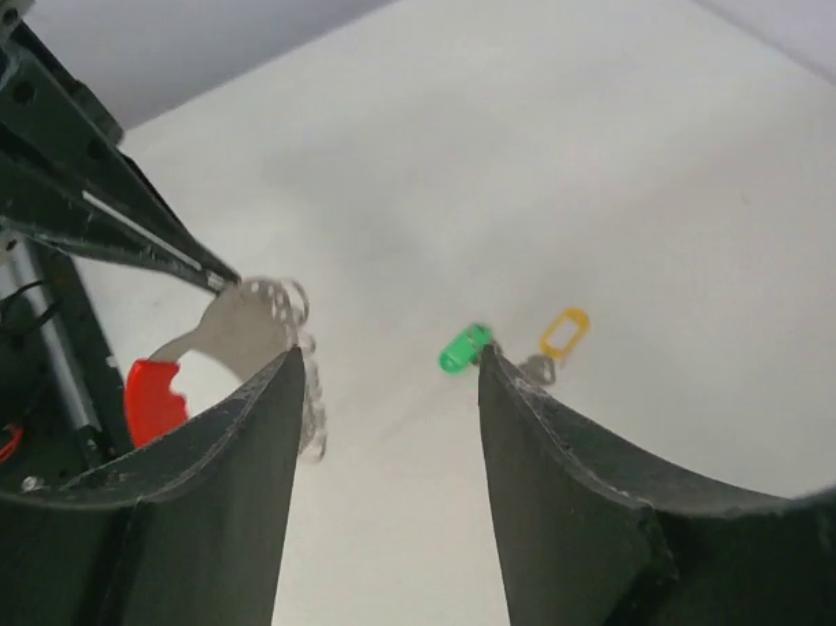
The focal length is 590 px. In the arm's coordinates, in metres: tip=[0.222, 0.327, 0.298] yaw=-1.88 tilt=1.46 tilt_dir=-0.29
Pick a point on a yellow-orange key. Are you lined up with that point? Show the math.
Yellow-orange key: pixel (573, 317)
Going straight down, the gripper lands at: (442, 555)
Offset right in the image ≈ 0.111 m
Offset up in the image ≈ 0.173 m
Image right, in the arm's axes = (cos(yaw), sin(yaw)) = (cos(-1.88), sin(-1.88)) = (-0.304, -0.953)
Image up, in the arm's axes = (-sin(yaw), cos(yaw)) = (0.953, -0.304)
Move = offset right × image right + offset up × image up = 0.111 × (-0.304, -0.953) + 0.173 × (0.953, -0.304) = (0.131, -0.158) m
Target = tip + move = (0.222, 0.327) + (0.131, -0.158) = (0.353, 0.169) m
Length of the move = √(0.131² + (-0.158)²) = 0.205 m
Lined up (within 0.02 m)? 0.205 ≥ 0.02, so no
